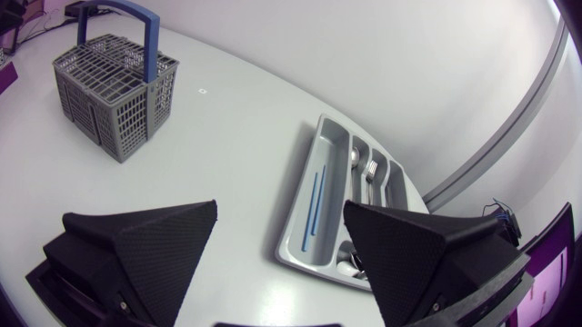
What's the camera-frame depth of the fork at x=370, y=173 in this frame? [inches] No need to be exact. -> 19 in
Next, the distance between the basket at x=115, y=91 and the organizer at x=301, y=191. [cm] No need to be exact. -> 31 cm
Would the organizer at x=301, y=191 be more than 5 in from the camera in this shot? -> yes
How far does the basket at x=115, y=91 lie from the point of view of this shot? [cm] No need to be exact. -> 19 cm
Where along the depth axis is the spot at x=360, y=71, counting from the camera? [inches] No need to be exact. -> 23 in
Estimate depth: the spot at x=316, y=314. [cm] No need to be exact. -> 23 cm
